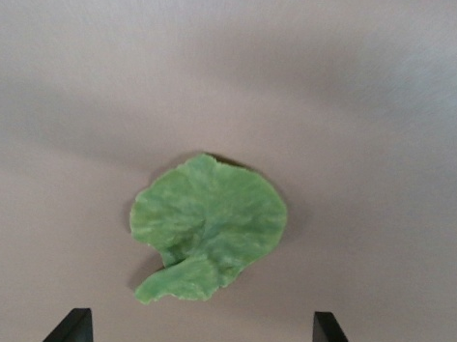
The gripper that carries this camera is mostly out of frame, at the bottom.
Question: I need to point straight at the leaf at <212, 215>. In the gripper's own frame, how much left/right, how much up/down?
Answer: left 0.2 cm, up 3.0 cm

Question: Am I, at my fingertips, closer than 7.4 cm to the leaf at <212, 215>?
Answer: no

